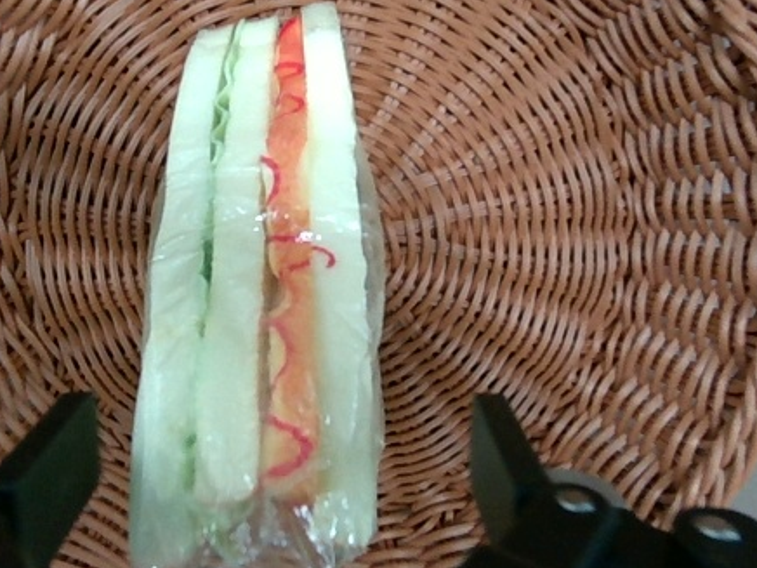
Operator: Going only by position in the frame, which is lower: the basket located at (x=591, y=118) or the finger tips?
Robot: The finger tips.
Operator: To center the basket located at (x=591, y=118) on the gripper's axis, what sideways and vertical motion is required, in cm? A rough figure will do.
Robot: 10 cm right, 7 cm up.
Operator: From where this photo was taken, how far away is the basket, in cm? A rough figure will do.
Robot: Approximately 23 cm.
